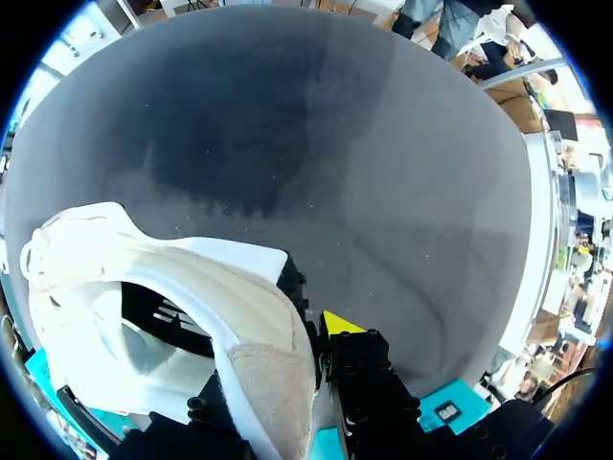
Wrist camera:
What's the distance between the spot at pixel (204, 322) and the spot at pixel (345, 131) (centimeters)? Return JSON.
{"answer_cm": 18.4}
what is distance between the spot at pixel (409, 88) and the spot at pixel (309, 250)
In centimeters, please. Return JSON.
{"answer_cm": 23.0}
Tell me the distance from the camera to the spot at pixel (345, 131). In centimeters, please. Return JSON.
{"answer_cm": 17.1}
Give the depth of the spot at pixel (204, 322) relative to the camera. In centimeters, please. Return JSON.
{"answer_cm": 6.3}
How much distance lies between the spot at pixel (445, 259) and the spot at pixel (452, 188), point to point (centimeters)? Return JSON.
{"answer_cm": 9.1}
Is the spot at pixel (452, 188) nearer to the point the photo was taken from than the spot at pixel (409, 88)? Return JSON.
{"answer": false}
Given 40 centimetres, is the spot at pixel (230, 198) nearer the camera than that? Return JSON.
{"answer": true}
